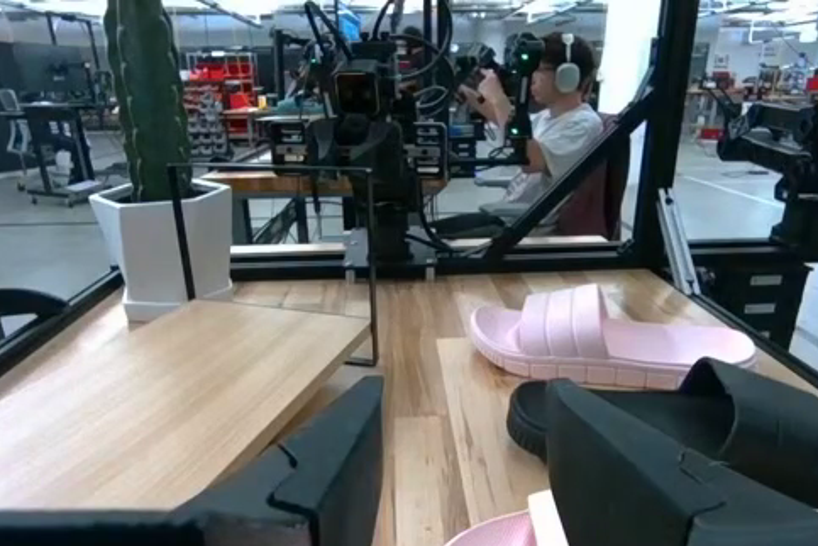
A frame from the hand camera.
To shove the pink slide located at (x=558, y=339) toward the middle of the image, which side of it do you press on, right or left? Format: JSON
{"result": "right"}

Pushed sideways the long way to the frame's border, which border does the pink slide hit, right or left? Format: JSON
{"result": "left"}

